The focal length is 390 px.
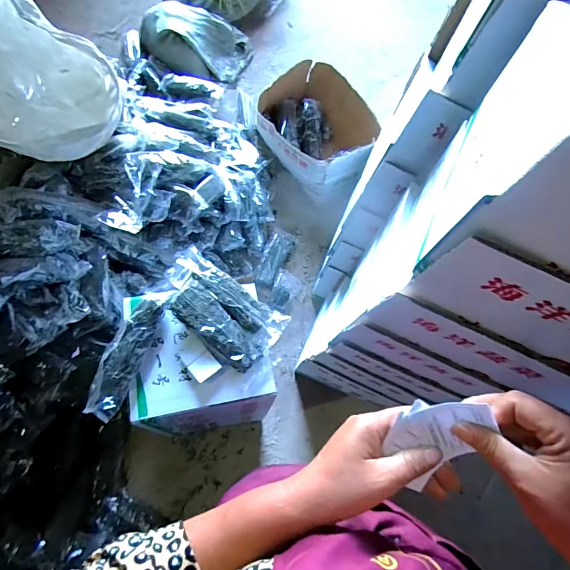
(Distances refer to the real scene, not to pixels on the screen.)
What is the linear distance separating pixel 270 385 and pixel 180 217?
66.1 cm

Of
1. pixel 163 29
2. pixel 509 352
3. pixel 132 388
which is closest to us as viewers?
pixel 509 352

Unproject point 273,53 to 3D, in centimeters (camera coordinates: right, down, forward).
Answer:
(-6.0, -117.7, 196.4)

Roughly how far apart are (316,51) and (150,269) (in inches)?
60.44

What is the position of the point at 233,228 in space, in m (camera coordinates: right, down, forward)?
(-0.189, -0.209, 1.427)

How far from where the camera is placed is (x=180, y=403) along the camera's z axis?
78.3 centimetres

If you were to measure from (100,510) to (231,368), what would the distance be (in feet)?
2.324

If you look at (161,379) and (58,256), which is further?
(58,256)

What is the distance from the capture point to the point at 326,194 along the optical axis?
5.001 feet

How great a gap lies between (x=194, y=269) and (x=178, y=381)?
23.9 cm

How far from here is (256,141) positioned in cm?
172.2

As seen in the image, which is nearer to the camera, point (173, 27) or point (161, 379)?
point (161, 379)

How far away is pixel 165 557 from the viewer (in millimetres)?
290

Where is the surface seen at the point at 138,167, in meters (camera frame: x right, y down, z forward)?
(-0.399, -0.318, 1.052)

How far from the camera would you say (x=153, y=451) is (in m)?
1.208

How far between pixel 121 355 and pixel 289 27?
198.7 cm

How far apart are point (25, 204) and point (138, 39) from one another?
1.289 metres

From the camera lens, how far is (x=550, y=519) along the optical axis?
258mm

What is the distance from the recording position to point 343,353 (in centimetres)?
86.4

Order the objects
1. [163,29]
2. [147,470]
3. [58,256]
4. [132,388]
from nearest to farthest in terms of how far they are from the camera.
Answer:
1. [132,388]
2. [58,256]
3. [147,470]
4. [163,29]

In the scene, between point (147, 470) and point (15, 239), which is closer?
point (15, 239)

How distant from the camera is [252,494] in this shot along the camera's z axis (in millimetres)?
312

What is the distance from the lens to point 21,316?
0.859 meters
